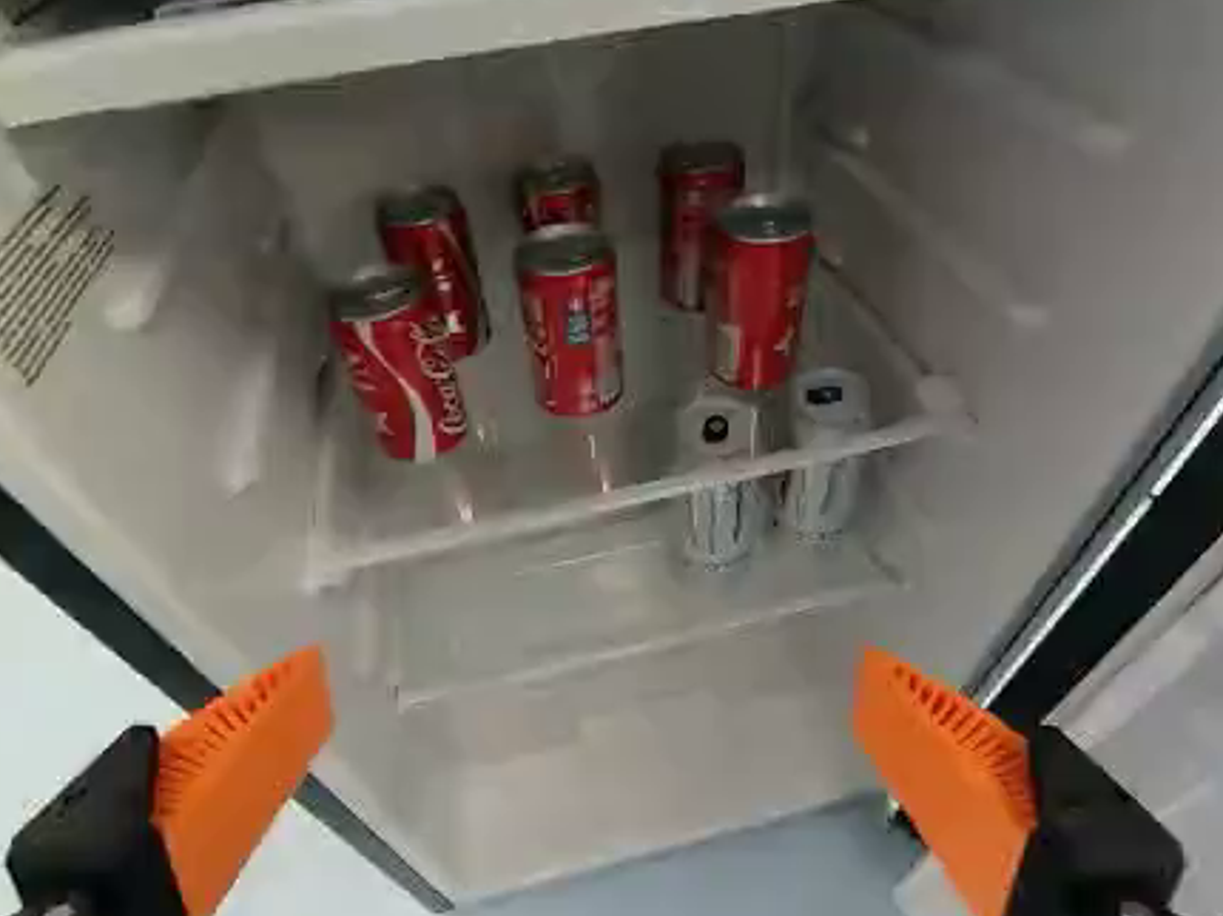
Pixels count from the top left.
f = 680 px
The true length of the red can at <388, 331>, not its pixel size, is 106 mm.
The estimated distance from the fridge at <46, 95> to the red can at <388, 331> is 175 mm.
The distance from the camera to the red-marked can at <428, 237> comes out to 414 mm.
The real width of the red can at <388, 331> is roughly 52 mm.
